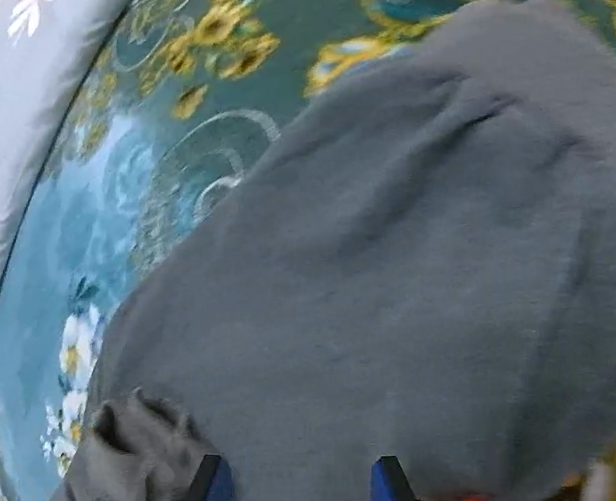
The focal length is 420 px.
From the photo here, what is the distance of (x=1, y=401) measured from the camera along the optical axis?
479mm

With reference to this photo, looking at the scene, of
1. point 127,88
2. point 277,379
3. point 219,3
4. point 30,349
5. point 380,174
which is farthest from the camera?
point 30,349

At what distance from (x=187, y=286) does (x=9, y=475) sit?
0.57 meters

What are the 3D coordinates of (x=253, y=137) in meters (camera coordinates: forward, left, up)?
(0.255, 0.033, 0.071)

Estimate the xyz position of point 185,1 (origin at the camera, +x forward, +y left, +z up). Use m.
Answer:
(0.317, 0.101, 0.228)

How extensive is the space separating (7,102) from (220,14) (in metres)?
0.34

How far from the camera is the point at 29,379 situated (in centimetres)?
41.4

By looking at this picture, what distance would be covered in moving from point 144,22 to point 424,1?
0.891ft

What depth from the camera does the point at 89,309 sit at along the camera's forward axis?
34.0cm

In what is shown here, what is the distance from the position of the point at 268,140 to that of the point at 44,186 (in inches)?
12.75

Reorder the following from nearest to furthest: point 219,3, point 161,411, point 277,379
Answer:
point 277,379 < point 161,411 < point 219,3

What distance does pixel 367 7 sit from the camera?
0.22 metres

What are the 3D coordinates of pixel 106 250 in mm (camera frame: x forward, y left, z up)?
(330, 169, 7)

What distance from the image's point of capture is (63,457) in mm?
366

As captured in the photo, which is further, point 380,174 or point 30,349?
point 30,349

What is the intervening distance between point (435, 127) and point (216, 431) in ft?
0.61

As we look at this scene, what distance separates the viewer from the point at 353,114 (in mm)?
172

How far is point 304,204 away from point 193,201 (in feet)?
0.38

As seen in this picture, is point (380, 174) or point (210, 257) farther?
point (210, 257)

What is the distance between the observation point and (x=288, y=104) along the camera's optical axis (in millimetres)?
244

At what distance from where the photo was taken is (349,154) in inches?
6.92

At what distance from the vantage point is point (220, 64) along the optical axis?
0.921 feet

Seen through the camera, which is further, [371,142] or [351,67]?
[351,67]
